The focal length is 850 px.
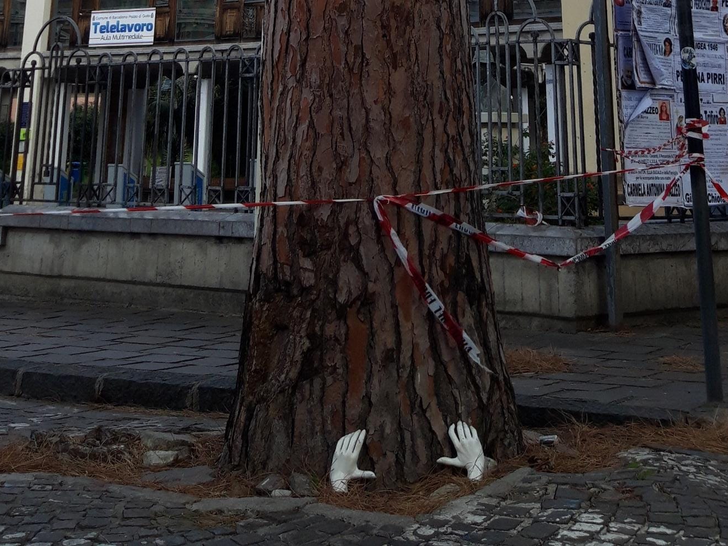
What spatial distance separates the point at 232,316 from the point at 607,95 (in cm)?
395

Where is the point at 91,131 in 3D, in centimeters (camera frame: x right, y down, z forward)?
(-272, -141, 851)

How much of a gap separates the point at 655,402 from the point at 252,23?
17.7 metres

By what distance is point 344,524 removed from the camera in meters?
2.80

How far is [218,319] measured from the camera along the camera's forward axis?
802 centimetres

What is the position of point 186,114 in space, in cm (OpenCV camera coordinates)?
(-171, -152, 817)

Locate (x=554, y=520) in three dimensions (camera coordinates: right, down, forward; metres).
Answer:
(0.62, 0.80, 2.75)

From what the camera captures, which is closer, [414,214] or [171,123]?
[414,214]

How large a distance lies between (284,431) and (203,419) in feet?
5.32

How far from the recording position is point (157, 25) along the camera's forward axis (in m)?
21.1

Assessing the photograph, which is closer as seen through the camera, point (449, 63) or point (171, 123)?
point (449, 63)

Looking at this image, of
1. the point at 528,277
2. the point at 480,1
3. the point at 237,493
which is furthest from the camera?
the point at 480,1

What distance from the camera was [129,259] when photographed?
335 inches

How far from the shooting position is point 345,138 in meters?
3.36

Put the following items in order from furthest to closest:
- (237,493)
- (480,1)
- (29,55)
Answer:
1. (480,1)
2. (29,55)
3. (237,493)

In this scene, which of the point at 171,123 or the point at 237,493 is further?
the point at 171,123

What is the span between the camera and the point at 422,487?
3184 mm

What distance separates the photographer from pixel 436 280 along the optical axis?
3.39 m

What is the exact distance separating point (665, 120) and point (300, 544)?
5.80m

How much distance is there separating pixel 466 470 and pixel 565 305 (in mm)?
3934

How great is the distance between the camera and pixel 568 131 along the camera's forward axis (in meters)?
7.36

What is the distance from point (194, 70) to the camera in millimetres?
8445

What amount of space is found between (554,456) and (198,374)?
8.61 ft
